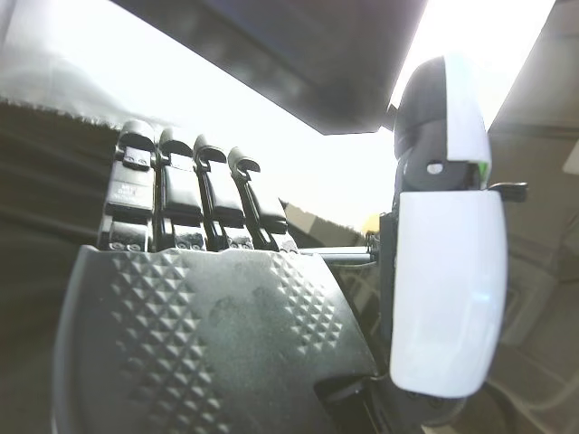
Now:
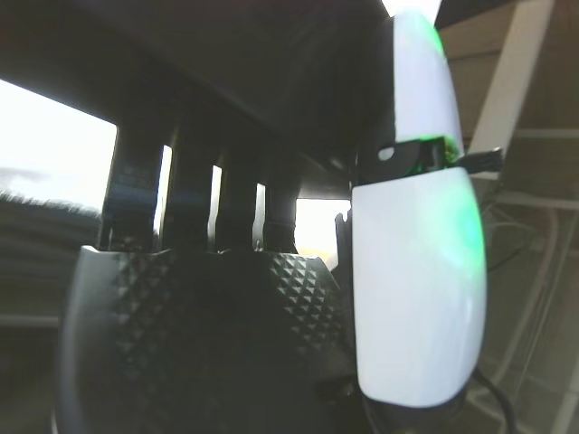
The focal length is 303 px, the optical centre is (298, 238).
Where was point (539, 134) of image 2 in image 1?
out of view
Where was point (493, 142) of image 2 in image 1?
out of view
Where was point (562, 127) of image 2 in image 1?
out of view
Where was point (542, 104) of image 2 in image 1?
out of view
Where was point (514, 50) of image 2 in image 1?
out of view
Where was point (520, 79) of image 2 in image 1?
out of view
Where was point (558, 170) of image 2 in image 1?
out of view
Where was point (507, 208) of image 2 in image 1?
out of view
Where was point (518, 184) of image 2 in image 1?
out of view
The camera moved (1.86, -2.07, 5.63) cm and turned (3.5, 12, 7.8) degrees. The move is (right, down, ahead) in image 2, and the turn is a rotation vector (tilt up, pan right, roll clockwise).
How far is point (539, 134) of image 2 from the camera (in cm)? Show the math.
Match in image 1: out of view, so can't triangulate
Estimated depth ≈ 170.8 cm
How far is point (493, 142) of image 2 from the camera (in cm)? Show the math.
Match in image 1: out of view, so can't triangulate
Estimated depth ≈ 173.7 cm
